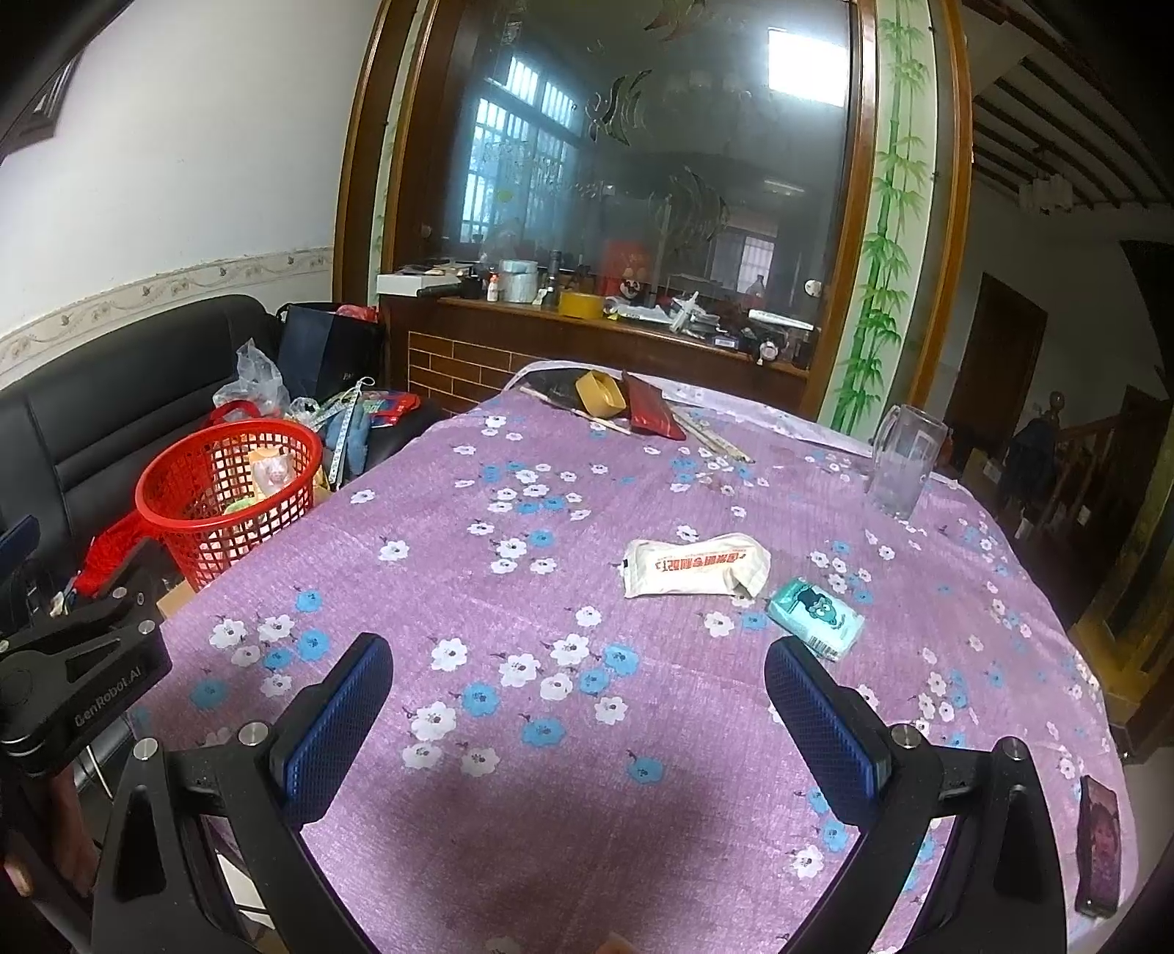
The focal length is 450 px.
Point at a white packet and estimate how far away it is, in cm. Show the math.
Pixel: (727, 564)
Endpoints: (695, 543), (696, 594)
Apparent size = √((696 − 695)² + (594 − 543)²) = 51 px
True size ≈ 4.0 cm
Distance = focal length × true size ÷ apparent size = 450 × 4.0 ÷ 51 = 35.3 cm
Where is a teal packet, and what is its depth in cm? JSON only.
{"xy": [800, 607], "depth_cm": 31.2}
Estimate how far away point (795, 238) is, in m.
0.86
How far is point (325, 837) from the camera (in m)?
0.14
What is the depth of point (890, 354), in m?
0.89
